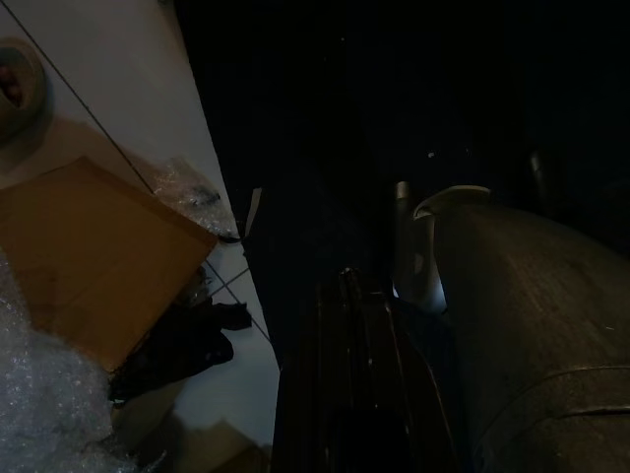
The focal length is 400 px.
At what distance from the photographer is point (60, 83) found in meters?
0.64

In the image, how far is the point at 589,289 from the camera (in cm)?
13.7

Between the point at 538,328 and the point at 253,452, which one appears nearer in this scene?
the point at 538,328

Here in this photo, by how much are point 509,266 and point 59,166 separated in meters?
0.72

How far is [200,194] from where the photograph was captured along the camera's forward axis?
2.125ft

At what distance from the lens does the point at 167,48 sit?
1.982ft

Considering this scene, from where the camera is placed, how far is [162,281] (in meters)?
0.49

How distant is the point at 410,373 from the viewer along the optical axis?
0.07 m

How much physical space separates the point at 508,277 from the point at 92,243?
0.47 m

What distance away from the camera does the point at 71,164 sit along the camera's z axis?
55.3 centimetres

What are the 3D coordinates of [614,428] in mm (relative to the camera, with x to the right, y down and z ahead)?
(78, 49, 102)

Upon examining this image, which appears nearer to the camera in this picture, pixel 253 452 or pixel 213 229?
pixel 213 229

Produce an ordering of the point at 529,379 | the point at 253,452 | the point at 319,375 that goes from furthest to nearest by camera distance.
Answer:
the point at 253,452 > the point at 529,379 > the point at 319,375

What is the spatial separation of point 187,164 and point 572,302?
0.61 meters

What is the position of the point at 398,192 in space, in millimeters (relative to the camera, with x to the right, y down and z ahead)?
(134, -72, 631)

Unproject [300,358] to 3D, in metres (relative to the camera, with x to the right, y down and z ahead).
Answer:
(-0.002, 0.023, 0.076)

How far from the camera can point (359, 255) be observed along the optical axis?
2.152 feet

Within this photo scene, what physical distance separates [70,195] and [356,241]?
0.42 m

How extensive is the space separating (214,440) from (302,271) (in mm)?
437

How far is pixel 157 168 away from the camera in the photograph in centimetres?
65.1

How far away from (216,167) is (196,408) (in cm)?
48.7

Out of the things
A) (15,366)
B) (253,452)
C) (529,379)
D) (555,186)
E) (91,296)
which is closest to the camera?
(529,379)

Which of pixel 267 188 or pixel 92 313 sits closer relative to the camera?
pixel 92 313
